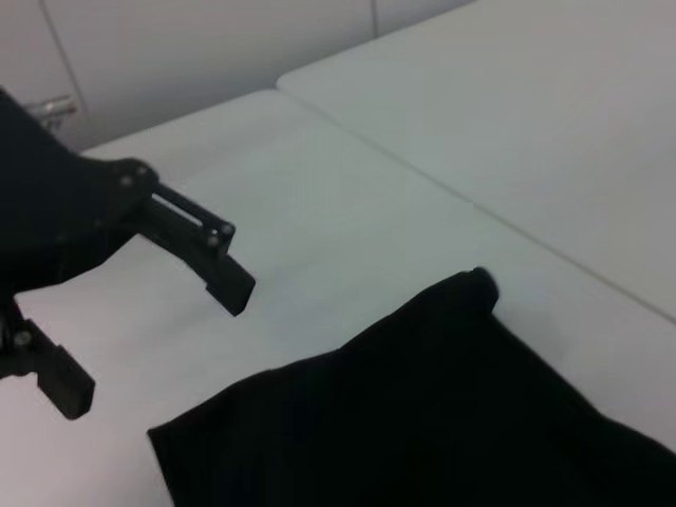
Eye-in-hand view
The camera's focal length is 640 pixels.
- pixel (481,212) distance to camera: 535 mm
- pixel (184,348) ↔ pixel (245,355) distance: 46 mm
- pixel (244,242) distance from pixel (218,489): 235 mm
- lens-to-pixel (244,242) distance: 543 mm
- pixel (218,489)-pixel (245,355) closer to camera: Pixel (218,489)
